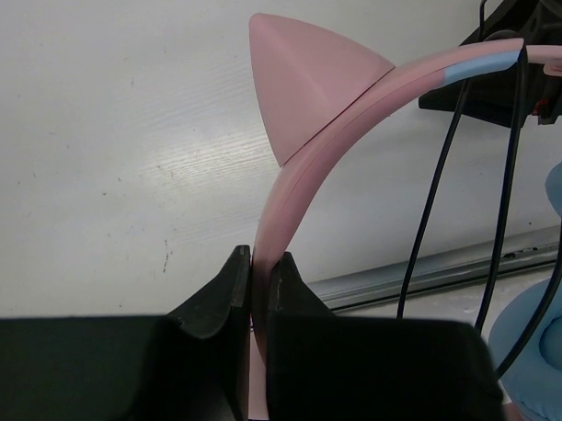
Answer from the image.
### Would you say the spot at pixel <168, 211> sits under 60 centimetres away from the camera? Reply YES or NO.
YES.

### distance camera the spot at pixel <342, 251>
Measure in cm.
Around 40.6 centimetres.

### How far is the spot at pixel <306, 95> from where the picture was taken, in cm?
Around 11.7 centimetres.

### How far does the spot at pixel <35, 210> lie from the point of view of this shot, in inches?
Around 17.1 inches.

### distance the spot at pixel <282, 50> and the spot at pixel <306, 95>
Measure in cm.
Around 1.8 centimetres.

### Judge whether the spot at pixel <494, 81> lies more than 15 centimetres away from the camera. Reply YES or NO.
YES.

